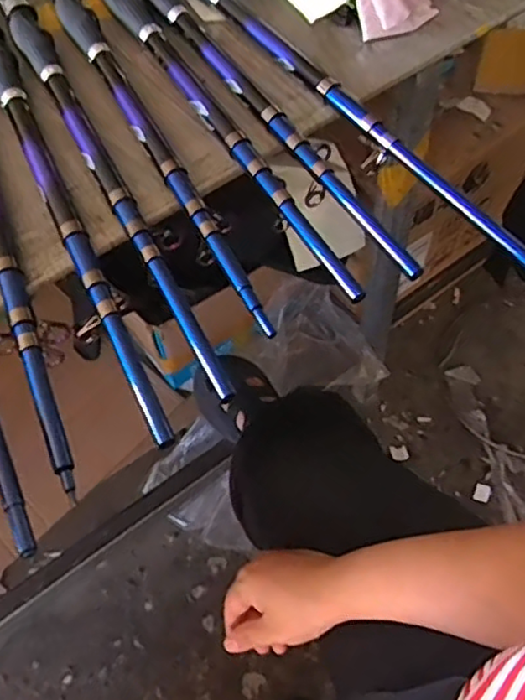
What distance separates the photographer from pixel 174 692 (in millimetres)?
1033

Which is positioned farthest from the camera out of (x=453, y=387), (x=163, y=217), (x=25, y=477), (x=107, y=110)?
(x=453, y=387)

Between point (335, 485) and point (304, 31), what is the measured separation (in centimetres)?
41.4

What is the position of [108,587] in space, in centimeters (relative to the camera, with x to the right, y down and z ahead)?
(-26.3, 40.2, 110.9)

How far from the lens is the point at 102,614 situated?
3.579ft

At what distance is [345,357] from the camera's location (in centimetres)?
112.3

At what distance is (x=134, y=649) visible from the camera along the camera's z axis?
3.487 ft

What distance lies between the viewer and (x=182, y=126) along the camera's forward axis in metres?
0.523

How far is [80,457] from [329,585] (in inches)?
25.43

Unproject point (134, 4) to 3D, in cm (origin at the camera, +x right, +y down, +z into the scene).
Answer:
(-12.1, -32.7, 58.6)

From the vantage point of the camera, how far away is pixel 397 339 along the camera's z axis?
1326mm

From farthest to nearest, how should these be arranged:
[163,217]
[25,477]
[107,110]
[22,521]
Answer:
[25,477]
[107,110]
[163,217]
[22,521]

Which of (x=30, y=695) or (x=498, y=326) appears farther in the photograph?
(x=498, y=326)

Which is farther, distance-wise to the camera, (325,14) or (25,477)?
(25,477)

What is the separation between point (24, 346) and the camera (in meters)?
0.407

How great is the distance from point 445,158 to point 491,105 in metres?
0.150

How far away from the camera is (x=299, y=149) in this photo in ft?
1.581

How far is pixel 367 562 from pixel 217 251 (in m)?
0.255

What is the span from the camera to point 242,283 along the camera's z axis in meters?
0.422

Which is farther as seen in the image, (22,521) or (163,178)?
(163,178)

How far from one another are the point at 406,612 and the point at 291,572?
3.52 inches

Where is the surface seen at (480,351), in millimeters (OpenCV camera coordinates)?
(444, 2, 1319)

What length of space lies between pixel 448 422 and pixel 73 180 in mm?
933
